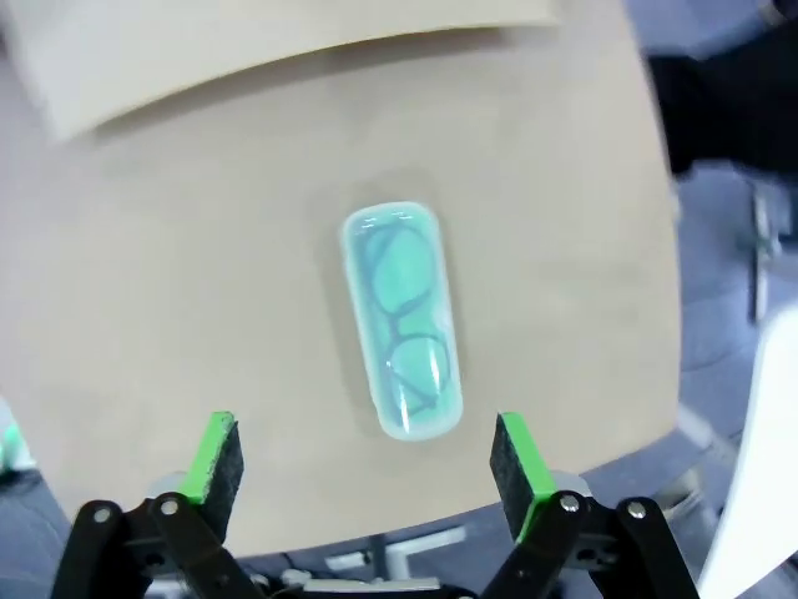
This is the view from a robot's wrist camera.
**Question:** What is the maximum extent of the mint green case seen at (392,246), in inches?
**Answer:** 6.3in

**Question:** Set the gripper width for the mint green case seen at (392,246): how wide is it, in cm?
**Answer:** 6.1cm

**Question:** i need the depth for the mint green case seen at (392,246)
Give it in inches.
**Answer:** 10.9in

